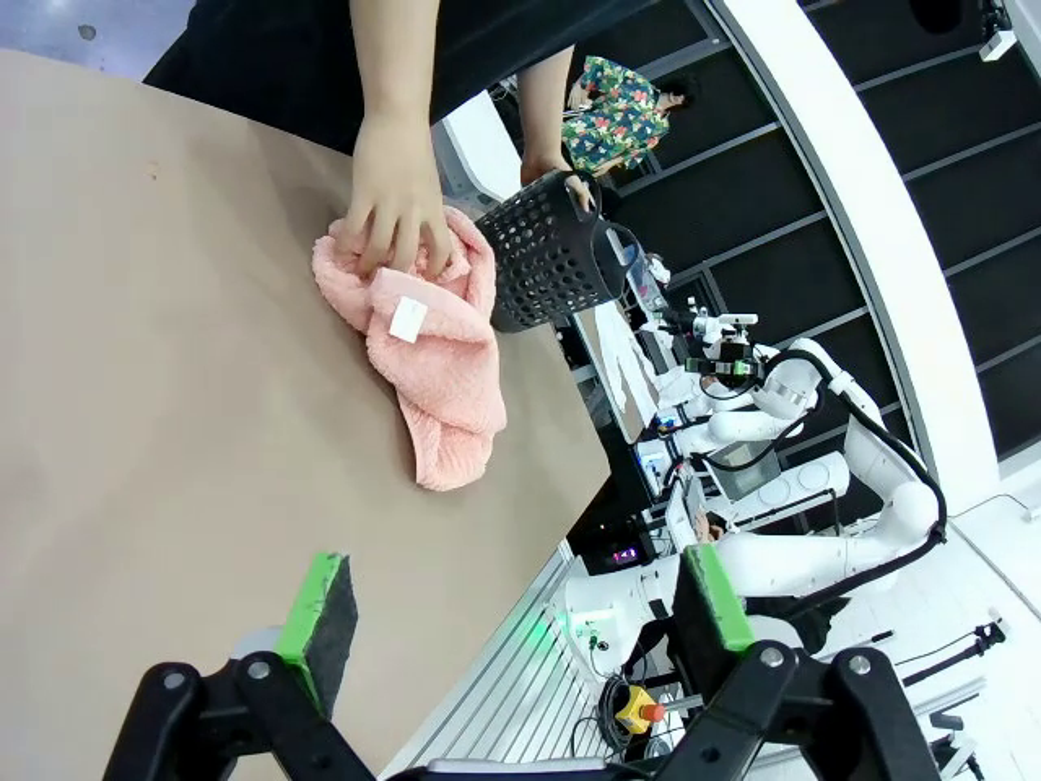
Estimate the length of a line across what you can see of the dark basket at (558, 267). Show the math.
Real size ≈ 21.0 cm
Edges: (531, 185), (574, 313)
Size in the image = √((574 - 531)² + (313 - 185)²) = 135 px
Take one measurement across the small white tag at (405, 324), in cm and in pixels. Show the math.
Real size ≈ 3.8 cm
Edges: (400, 339), (414, 301)
Size in the image = √((414 - 400)² + (339 - 301)²) = 40 px
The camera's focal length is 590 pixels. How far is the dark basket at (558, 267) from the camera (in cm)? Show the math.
Depth = focal length · real size / size in the image = 590 · 21.0 / 135 = 91.8 cm
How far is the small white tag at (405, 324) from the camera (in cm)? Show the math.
Depth = focal length · real size / size in the image = 590 · 3.8 / 40 = 56.0 cm
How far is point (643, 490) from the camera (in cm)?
205.0
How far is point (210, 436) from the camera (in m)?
0.363
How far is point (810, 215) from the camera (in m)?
4.493
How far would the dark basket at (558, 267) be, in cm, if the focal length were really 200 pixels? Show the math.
Depth = focal length · real size / size in the image = 200 · 21.0 / 135 = 31.1 cm
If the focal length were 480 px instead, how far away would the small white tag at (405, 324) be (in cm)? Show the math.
Depth = focal length · real size / size in the image = 480 · 3.8 / 40 = 45.6 cm
